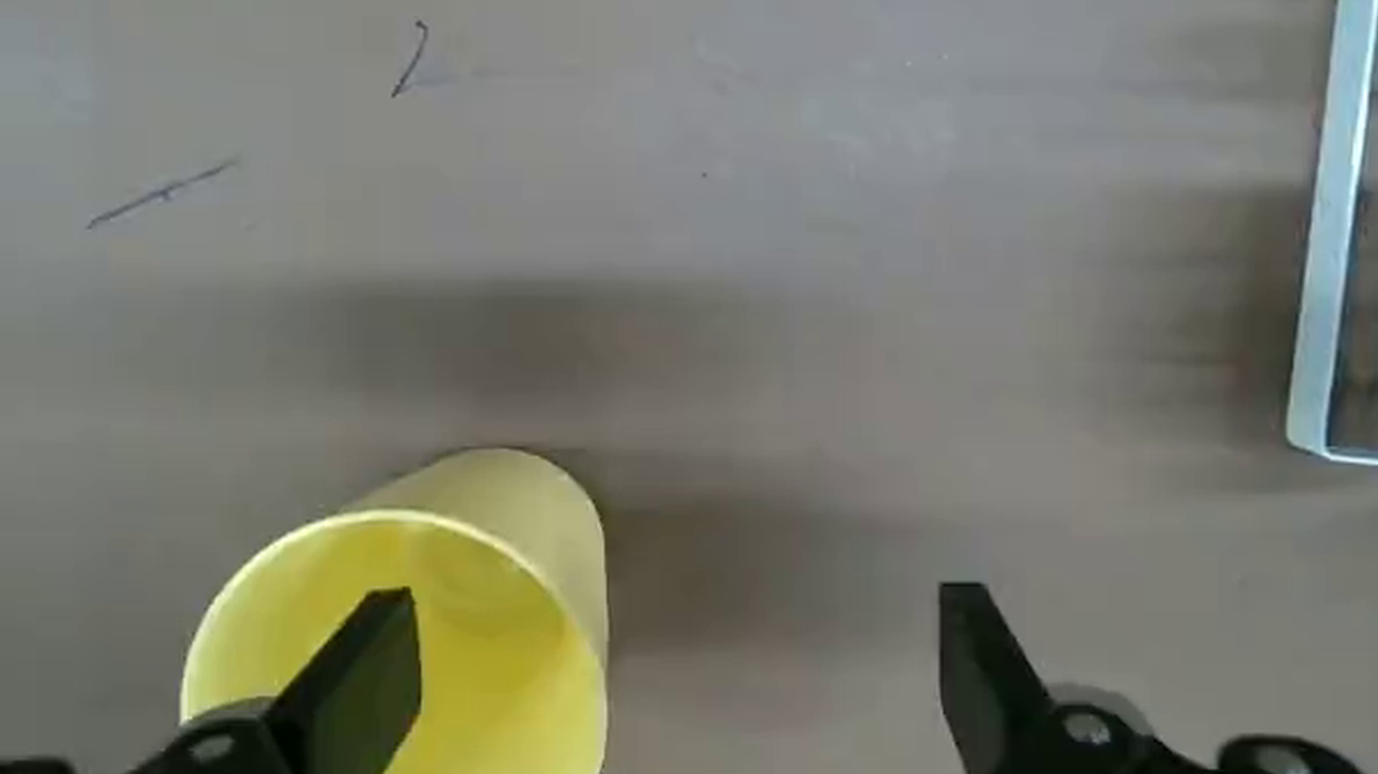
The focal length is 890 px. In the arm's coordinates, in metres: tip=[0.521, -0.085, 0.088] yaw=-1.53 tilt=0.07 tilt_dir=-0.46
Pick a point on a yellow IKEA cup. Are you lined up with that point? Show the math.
Yellow IKEA cup: at (500, 688)
Going straight down, the gripper lands at: (694, 463)
Gap right in the picture ≈ -0.048 m
Gap up in the picture ≈ -0.047 m
Picture right, in the arm's axes = (cos(yaw), sin(yaw)) = (cos(-1.53), sin(-1.53)) = (0.041, -0.999)
Picture up, in the arm's axes = (-sin(yaw), cos(yaw)) = (0.999, 0.041)
Move = gap right * picture right + gap up * picture up = -0.048 * (0.041, -0.999) + (-0.047) * (0.999, 0.041) = (-0.049, 0.046) m
New position = tip + move = (0.521, -0.085) + (-0.049, 0.046) = (0.472, -0.039) m
Length of the move = sqrt((-0.049)^2 + 0.046^2) = 0.067 m
Lined up (within 0.02 m)? 0.067 >= 0.02, so no
